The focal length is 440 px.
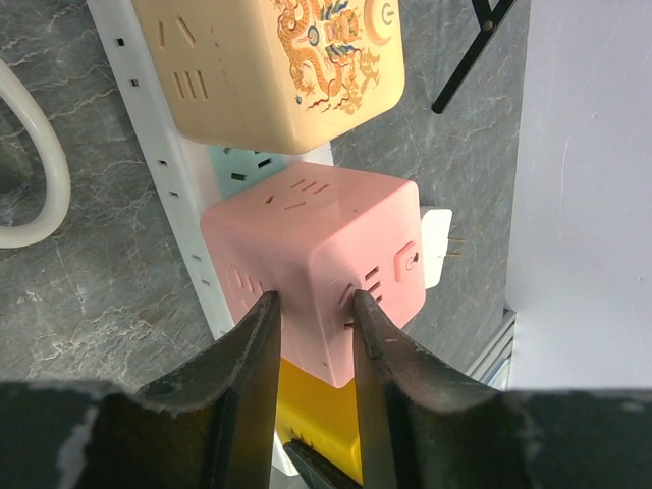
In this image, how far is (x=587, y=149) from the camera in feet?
1.55

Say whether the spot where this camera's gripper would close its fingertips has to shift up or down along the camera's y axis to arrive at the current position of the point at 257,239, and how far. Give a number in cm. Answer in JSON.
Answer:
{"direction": "up", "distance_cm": 2.1}

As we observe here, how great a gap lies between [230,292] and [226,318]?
30mm

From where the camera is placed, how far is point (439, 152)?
0.35 meters

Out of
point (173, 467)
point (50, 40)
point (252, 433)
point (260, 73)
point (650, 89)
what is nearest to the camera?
point (173, 467)

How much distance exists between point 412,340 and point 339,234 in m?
0.05

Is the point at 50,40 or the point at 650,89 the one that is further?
the point at 650,89

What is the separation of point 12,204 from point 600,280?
0.57 m

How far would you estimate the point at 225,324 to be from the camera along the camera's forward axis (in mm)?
200

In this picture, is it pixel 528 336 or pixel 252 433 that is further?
pixel 528 336

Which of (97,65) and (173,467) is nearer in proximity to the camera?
(173,467)

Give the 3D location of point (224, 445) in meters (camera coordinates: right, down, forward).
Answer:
(-0.013, 0.026, 0.057)

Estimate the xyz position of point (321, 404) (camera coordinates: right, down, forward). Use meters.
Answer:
(-0.002, 0.068, 0.187)

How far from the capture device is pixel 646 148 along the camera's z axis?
1.439 feet

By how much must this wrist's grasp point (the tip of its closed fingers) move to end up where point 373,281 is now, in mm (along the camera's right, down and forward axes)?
(20, -6, 4)

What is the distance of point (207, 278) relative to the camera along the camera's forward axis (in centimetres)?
18.7

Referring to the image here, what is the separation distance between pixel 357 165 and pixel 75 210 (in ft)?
0.54

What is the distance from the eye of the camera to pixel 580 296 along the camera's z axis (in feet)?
1.79

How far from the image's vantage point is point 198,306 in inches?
8.28

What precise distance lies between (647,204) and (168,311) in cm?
48.7

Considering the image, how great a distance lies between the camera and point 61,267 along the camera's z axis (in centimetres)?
16.0

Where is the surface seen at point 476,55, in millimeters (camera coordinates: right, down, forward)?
(102, -128, 299)

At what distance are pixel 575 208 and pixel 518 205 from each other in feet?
0.21

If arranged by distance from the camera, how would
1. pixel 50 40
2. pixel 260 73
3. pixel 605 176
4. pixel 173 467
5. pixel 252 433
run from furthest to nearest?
pixel 605 176, pixel 50 40, pixel 260 73, pixel 252 433, pixel 173 467

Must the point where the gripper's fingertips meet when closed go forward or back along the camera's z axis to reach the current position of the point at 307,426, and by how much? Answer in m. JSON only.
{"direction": "forward", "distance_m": 0.036}

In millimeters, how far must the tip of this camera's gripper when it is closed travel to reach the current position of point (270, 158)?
65

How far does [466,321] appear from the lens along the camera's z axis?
484mm
